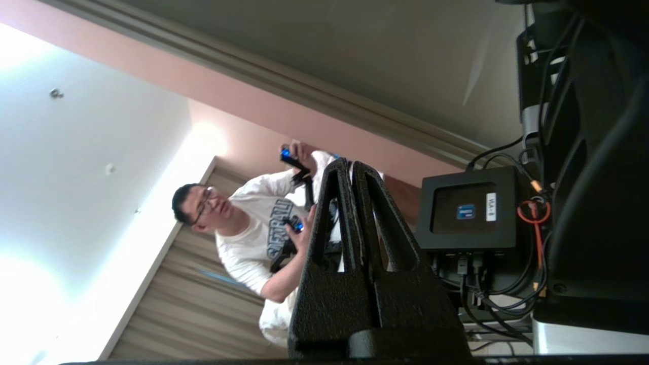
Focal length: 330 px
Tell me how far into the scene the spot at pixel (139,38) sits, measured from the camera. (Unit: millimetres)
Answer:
964 millimetres
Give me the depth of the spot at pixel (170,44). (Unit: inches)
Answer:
38.4 inches
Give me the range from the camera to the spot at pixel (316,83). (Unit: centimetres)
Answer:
100.3 centimetres
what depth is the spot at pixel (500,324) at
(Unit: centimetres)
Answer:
41.1 centimetres
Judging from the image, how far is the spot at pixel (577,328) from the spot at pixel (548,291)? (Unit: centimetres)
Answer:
4.4 centimetres
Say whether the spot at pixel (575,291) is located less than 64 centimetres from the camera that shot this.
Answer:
Yes
